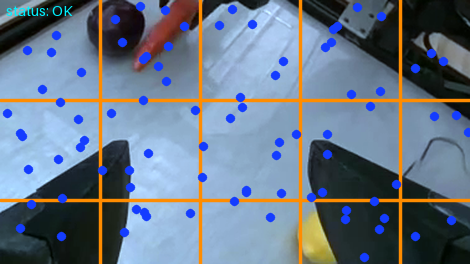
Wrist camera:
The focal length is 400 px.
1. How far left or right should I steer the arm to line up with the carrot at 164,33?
Close to 34 millimetres left.
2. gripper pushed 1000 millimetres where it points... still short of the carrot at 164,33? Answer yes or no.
no
